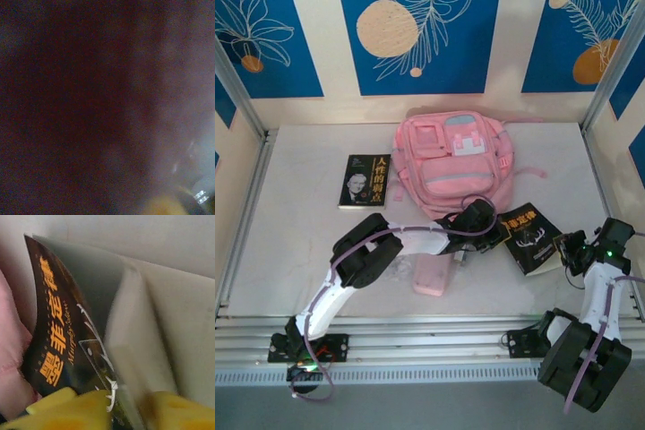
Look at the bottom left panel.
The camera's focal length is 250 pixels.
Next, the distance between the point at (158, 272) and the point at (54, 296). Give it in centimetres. 8.7 centimetres
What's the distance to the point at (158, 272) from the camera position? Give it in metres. 0.156 metres
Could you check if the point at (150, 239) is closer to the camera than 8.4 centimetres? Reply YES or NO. NO
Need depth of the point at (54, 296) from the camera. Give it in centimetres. 20.0 centimetres
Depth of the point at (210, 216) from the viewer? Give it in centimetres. 12.9 centimetres
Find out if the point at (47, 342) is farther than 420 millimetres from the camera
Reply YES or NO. NO
